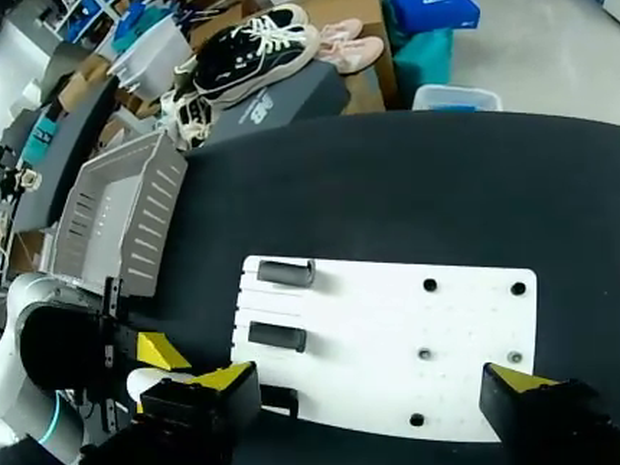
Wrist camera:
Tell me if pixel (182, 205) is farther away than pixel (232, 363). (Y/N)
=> Y
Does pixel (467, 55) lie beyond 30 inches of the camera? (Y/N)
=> Y
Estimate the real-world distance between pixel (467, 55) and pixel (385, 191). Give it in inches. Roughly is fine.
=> 57 inches
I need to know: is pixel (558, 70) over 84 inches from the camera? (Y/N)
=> N
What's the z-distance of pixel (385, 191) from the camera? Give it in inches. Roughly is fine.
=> 12 inches
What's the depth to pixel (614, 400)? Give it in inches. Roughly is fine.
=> 5 inches
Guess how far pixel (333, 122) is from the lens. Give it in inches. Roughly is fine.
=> 15 inches
